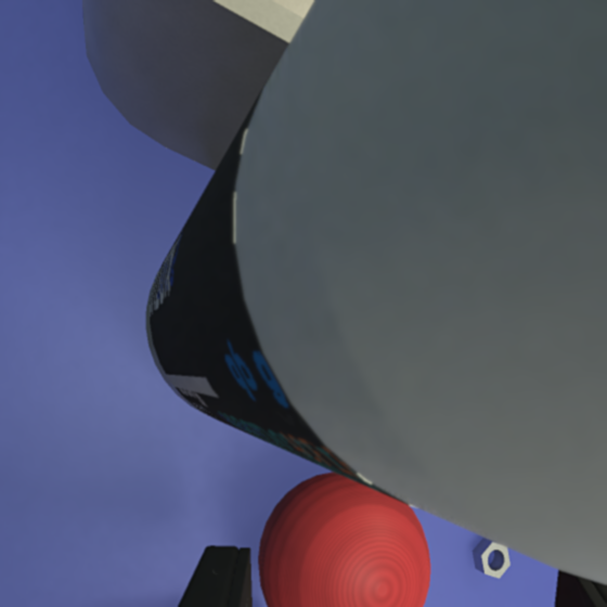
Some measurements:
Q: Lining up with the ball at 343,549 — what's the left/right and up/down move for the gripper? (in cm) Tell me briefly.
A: It needs 1.2 cm left and 0.5 cm up.
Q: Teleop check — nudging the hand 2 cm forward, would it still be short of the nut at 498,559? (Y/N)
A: Y
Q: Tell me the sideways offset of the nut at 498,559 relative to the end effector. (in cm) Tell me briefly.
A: Just about 3.9 cm right.
